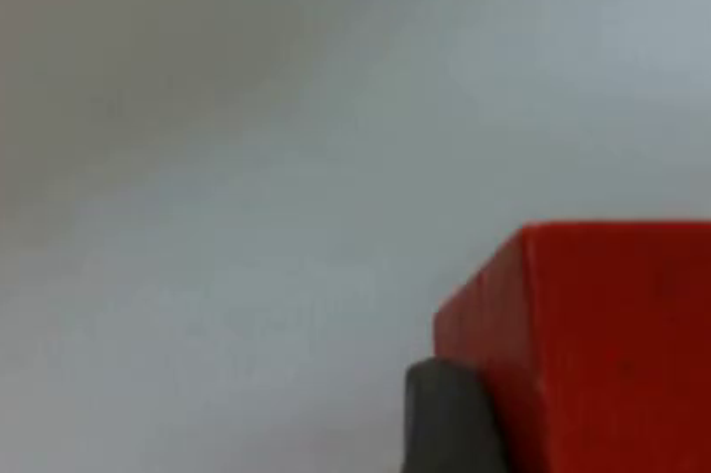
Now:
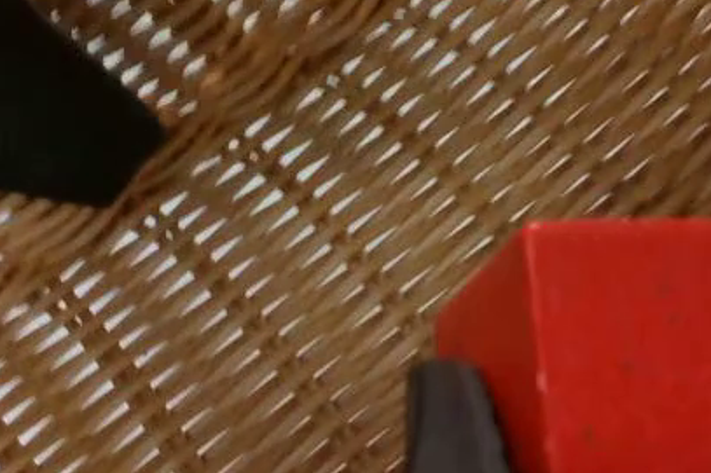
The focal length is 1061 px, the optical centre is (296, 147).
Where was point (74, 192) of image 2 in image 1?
moved
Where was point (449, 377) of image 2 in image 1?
on the gripper
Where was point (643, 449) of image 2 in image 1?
moved
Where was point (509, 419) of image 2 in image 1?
on the gripper
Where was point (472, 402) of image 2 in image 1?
on the gripper
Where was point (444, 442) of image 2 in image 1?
on the gripper
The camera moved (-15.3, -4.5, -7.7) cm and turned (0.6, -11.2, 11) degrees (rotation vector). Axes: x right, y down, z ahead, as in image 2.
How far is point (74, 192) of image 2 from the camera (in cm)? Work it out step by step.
In image 1: it moved, so can't triangulate
Depth ~ 20.4 cm
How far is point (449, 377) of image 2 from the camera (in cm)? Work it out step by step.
In image 1: it moves with the camera, so can't triangulate
Depth ~ 10.8 cm
